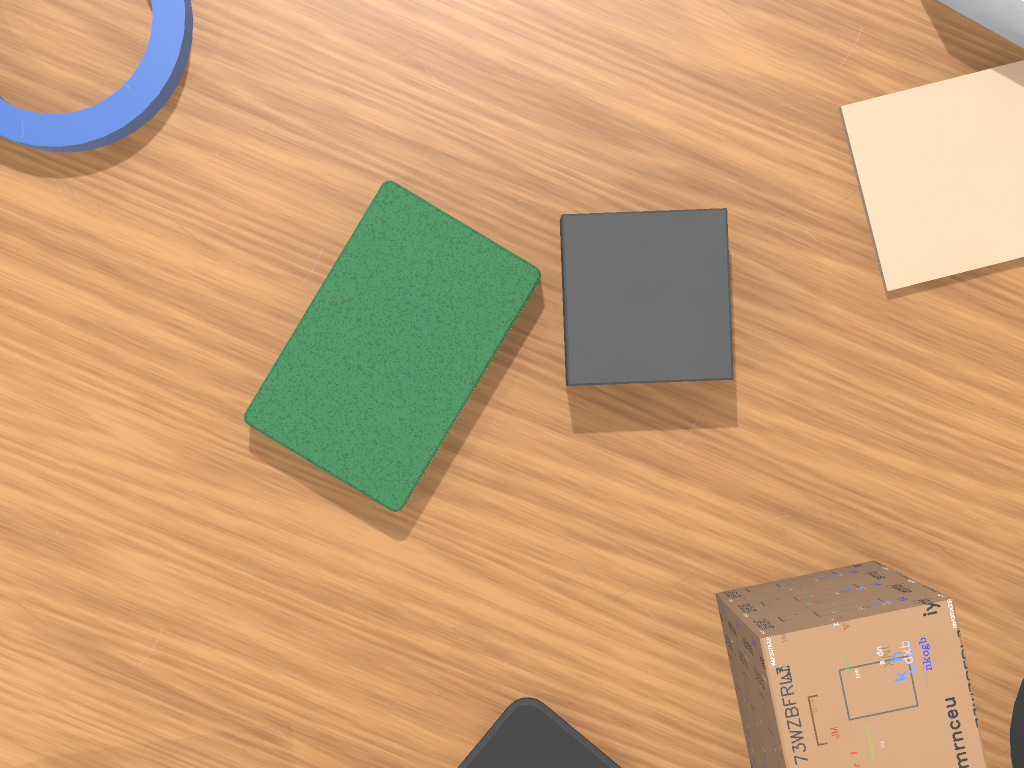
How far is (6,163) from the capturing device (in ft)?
3.19

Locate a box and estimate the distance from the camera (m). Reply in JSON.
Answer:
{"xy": [646, 297], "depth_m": 0.934}

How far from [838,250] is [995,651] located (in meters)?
0.17

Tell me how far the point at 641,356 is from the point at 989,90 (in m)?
0.17

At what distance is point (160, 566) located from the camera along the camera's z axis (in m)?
0.97

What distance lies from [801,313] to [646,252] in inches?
3.01

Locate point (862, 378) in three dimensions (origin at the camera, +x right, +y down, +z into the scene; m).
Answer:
(0.137, -0.002, 0.971)

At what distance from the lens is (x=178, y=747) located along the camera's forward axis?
971mm

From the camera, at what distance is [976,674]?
0.97 meters

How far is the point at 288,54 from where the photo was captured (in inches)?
38.24

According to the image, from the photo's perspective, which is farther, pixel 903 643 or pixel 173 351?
pixel 173 351

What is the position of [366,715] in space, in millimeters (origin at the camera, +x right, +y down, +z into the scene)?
(-57, 130, 971)

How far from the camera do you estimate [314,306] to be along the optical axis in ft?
3.10

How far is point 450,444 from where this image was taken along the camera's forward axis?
3.186 ft

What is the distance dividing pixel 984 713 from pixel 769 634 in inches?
8.00

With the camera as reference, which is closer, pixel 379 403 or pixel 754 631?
pixel 754 631

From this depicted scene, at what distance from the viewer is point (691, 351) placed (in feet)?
3.06
